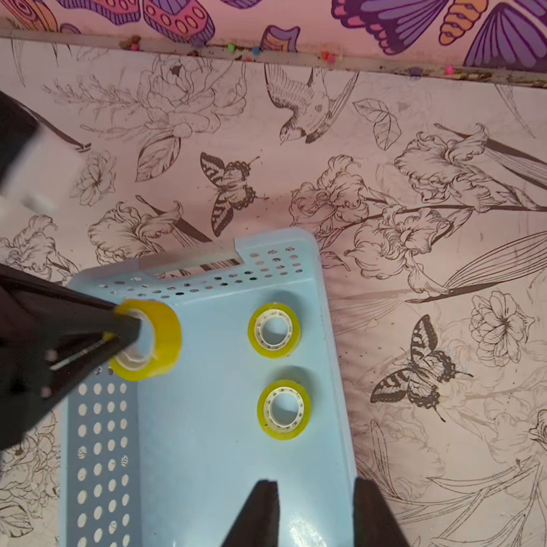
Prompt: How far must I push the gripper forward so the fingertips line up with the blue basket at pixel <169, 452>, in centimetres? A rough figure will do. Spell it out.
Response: Seventeen centimetres

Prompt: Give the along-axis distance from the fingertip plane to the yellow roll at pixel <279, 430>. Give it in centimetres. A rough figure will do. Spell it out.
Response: Seventeen centimetres

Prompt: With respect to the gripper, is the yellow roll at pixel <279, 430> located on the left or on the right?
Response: Left

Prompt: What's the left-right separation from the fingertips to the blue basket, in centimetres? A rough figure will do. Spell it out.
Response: Fourteen centimetres left

